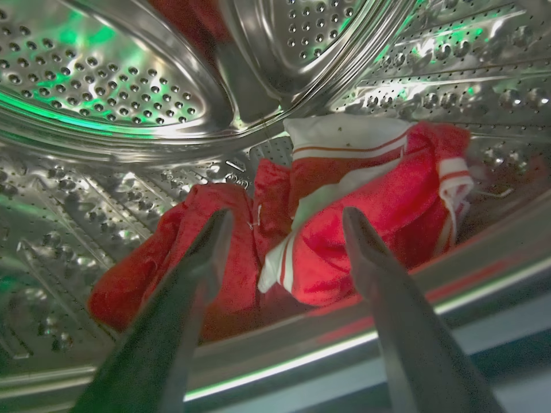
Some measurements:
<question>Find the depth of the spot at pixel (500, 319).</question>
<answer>11.1 cm</answer>
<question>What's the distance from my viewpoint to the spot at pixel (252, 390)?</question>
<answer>13.7 cm</answer>
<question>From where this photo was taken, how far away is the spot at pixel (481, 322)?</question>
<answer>11.3 cm</answer>
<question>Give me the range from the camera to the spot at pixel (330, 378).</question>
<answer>13.5 cm</answer>
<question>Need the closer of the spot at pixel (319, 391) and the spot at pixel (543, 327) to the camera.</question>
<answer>the spot at pixel (543, 327)</answer>
